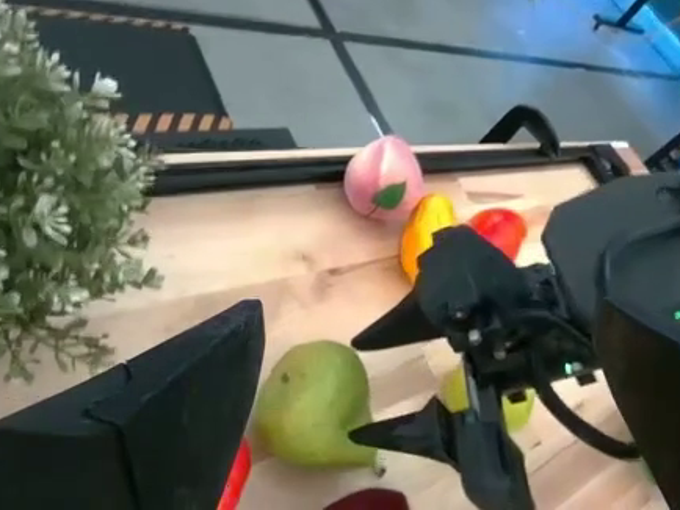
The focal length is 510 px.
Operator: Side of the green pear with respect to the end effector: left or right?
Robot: left
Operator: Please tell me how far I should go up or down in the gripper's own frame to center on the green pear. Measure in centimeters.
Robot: 15.9 centimeters down
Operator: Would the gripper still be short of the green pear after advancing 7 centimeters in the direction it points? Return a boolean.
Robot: true
